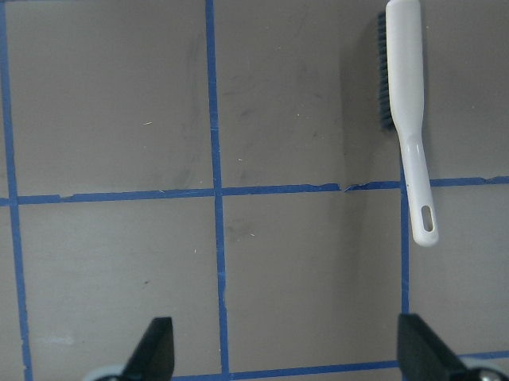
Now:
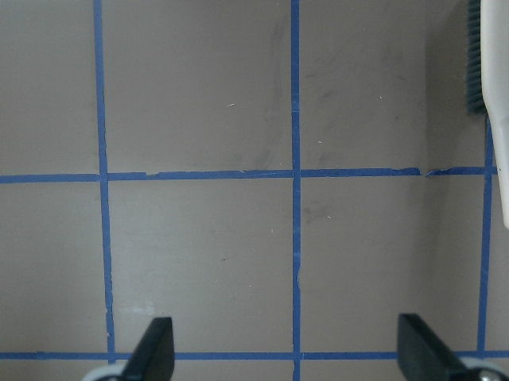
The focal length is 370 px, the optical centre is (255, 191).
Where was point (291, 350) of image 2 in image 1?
[219, 371]
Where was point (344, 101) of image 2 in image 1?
[263, 118]
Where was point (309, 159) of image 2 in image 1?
[230, 177]
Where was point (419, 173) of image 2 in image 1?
[339, 188]
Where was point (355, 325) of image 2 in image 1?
[283, 341]
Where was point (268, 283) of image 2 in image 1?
[193, 305]
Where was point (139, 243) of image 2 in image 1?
[55, 269]
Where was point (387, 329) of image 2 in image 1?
[314, 344]
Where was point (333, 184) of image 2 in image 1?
[255, 202]
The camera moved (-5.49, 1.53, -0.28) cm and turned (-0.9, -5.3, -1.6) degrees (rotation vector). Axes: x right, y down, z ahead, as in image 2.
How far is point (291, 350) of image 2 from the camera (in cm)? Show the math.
Match in image 1: (219, 371)
Lens distortion: small
Without the rotation = (219, 371) rotated by (0.9, 5.3, 1.6) degrees = (249, 362)
Parallax in x = 249 − 291 = -42 px
Pixels from centre = 249 − 255 = -6 px
Depth = (focal length × move right − pixels from centre × move ahead) / parallax = (370 × (-5.49) − (-6) × (-0.28)) / (-42) = (-2031.3 − 1.68) / (-42) = -2032.98 / (-42) = 48.4 cm
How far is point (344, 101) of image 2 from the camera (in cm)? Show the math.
Match in image 1: (263, 118)
Lens distortion: small
Without the rotation = (263, 118) rotated by (0.9, 5.3, 1.6) degrees = (300, 112)
Parallax in x = 300 − 344 = -44 px
Pixels from centre = 300 − 255 = 45 px
Depth = (focal length × move right − pixels from centre × move ahead) / parallax = (370 × (-5.49) − 45 × (-0.28)) / (-44) = (-2031.3 − (-12.6)) / (-44) = -2018.7 / (-44) = 45.9 cm
